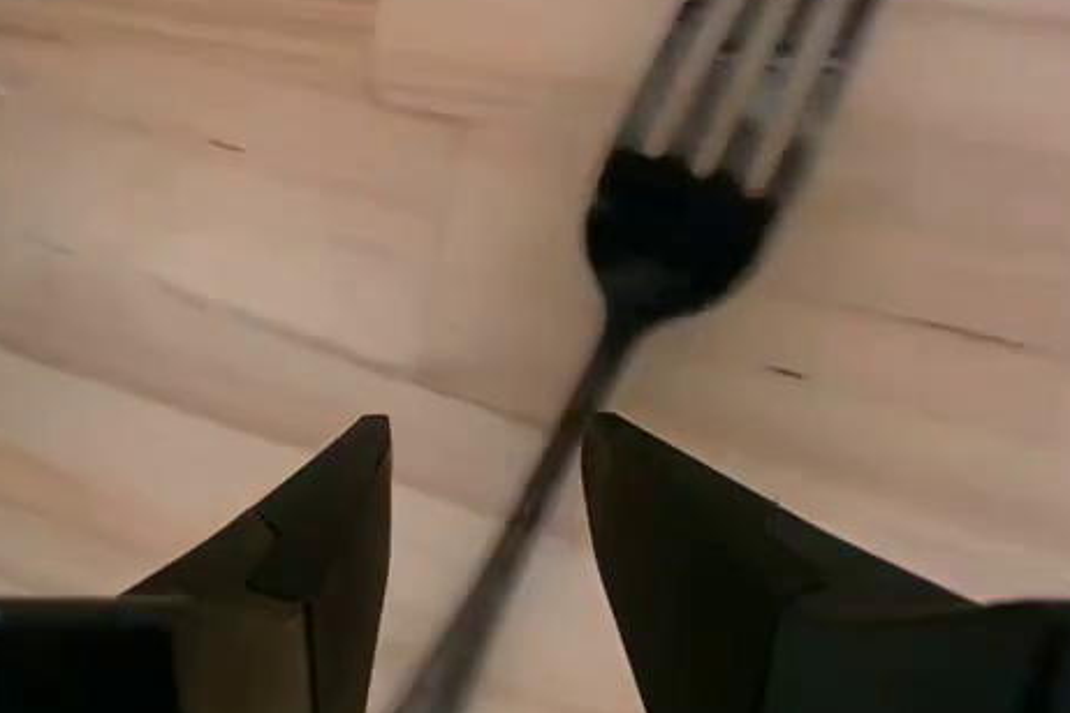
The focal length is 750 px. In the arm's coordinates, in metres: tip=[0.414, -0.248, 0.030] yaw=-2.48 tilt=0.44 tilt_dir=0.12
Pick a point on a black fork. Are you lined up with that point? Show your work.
Black fork: at (675, 239)
Spot straight below the gripper: (539, 395)
Error right in the image ~ 0.022 m
Error up in the image ~ 0.028 m
Image right, in the arm's axes = (cos(yaw), sin(yaw)) = (cos(-2.48), sin(-2.48)) = (-0.789, -0.614)
Image up, in the arm's axes = (-sin(yaw), cos(yaw)) = (0.614, -0.789)
Move = error right * image right + error up * image up = 0.022 * (-0.789, -0.614) + 0.028 * (0.614, -0.789) = (0.000, -0.036) m
Goal = tip + move = (0.414, -0.248) + (0.000, -0.036) = (0.414, -0.284) m
Length of the move = sqrt(0.000**2 + (-0.036)**2) = 0.036 m
Lined up (within 0.02 m)? 0.036 >= 0.02, so no
